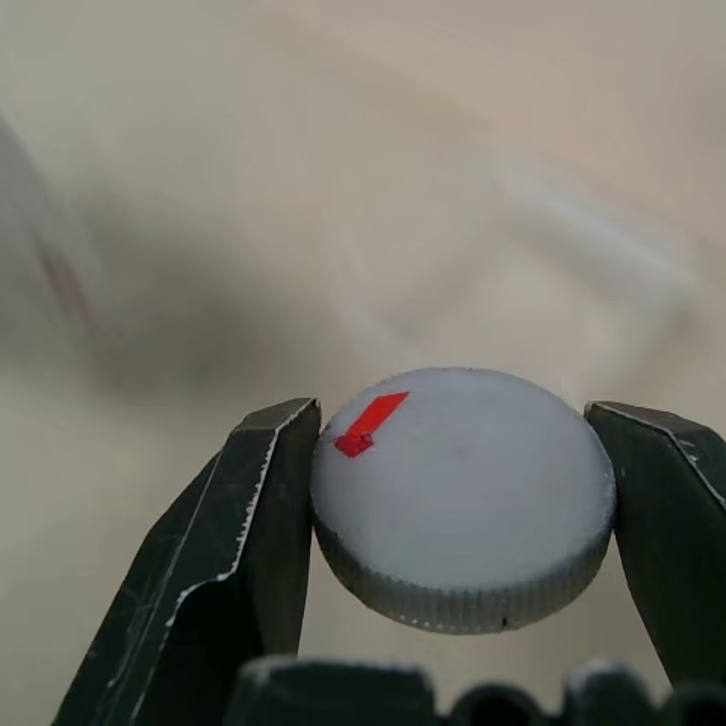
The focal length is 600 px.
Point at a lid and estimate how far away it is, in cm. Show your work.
Position in the image: (462, 490)
Endpoints: (312, 501), (614, 501)
Size in the image = 614 − 312 = 302 px
Physical size ≈ 4.3 cm
Depth = focal length × physical size / size in the image = 600 × 4.3 / 302 = 8.5 cm
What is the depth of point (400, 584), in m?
0.074
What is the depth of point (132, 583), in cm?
6.0
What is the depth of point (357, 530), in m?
0.080
